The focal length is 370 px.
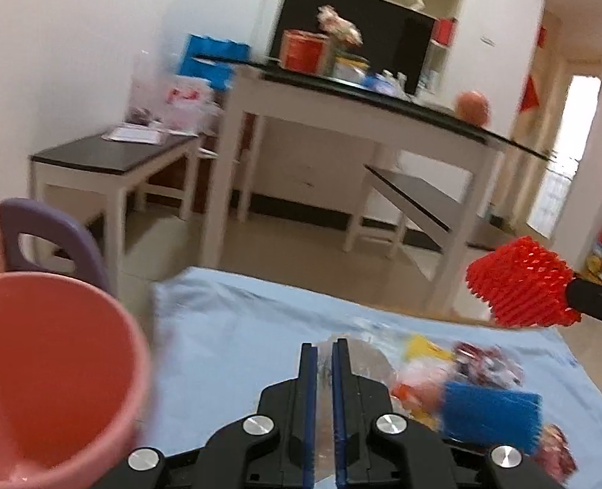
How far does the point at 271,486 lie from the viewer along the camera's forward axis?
6.4cm

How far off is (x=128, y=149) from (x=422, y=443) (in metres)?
1.176

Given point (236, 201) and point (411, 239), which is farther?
point (411, 239)

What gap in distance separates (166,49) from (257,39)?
478 millimetres

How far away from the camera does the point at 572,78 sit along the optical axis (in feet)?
8.533

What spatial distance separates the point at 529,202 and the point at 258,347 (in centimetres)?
367.7

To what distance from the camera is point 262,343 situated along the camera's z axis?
13.43 inches

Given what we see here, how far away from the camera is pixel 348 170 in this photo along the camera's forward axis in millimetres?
2017

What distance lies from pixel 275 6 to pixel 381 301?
1.559 metres

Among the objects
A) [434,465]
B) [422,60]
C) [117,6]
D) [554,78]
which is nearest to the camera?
[434,465]

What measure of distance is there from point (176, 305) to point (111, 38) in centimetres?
117.5

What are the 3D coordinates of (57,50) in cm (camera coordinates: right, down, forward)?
(-68.8, -54.4, 76.8)

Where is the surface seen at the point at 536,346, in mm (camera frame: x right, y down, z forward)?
(326, 140, 427)

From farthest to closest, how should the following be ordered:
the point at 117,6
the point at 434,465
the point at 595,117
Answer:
the point at 595,117
the point at 117,6
the point at 434,465

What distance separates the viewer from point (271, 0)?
163.2cm

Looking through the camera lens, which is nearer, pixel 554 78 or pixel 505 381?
pixel 505 381

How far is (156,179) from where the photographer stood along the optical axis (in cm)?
179.2

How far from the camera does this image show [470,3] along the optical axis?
5.297 feet

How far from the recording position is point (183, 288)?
0.378 meters

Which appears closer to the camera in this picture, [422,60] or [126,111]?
[126,111]

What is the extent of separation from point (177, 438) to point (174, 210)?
174.2 cm

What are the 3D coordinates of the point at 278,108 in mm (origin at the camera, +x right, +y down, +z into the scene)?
(-50, -289, 751)

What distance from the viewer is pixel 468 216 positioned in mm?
862
